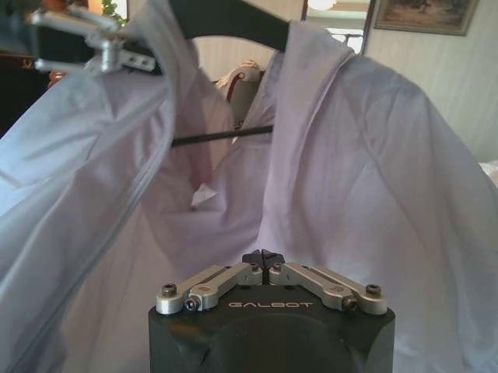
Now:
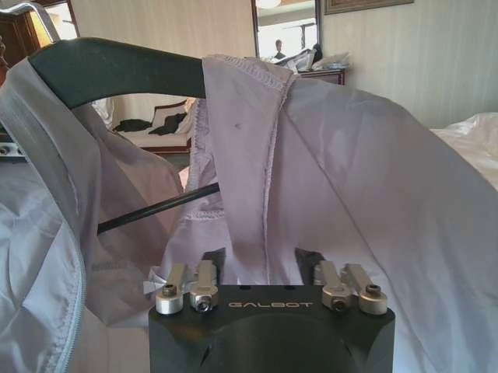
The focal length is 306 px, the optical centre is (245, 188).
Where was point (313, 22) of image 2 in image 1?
[360, 34]
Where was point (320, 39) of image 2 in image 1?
[364, 52]
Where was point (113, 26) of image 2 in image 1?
out of view
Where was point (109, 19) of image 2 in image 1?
out of view
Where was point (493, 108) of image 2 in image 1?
out of view
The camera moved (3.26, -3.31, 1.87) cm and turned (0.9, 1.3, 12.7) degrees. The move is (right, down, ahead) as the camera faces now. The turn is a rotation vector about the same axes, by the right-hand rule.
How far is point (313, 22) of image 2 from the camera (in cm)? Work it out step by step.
Same point in image 1: (360, 34)
Lens distortion: small
Without the rotation = (360, 34) rotated by (-0.9, -1.3, -12.7) degrees = (316, 21)
Shift in x = 316 - 313 = 3 px, too small to triangulate
Depth by eye: about 313.0 cm
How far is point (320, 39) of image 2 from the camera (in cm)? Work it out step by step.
Same point in image 1: (364, 52)
Lens distortion: small
Without the rotation = (364, 52) rotated by (-0.9, -1.3, -12.7) degrees = (324, 37)
Shift in x = 324 - 320 = 4 px, too small to triangulate
Depth by eye: about 317.8 cm
